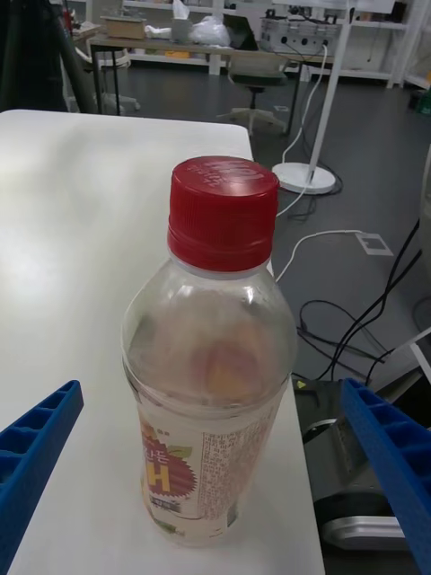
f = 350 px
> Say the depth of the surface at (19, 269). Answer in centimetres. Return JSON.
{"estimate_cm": 39.7}
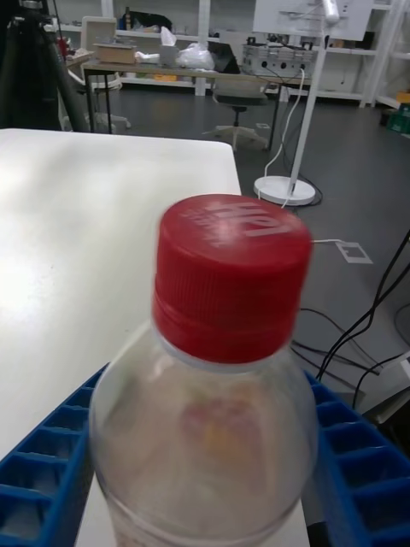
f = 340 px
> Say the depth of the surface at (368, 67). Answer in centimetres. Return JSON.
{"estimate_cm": 515.1}
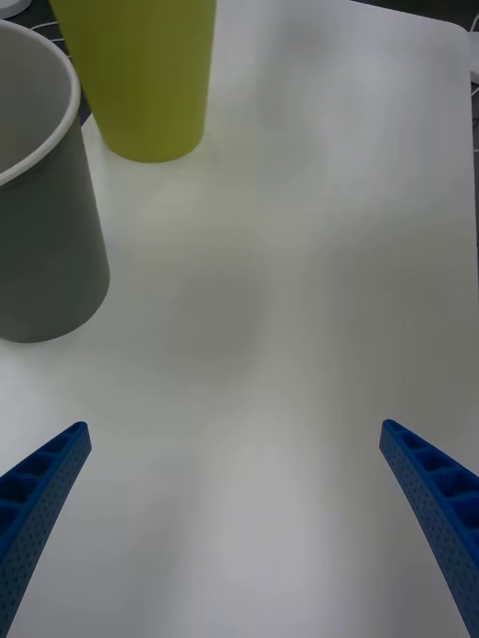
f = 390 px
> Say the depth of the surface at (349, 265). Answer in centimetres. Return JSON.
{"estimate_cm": 51.1}
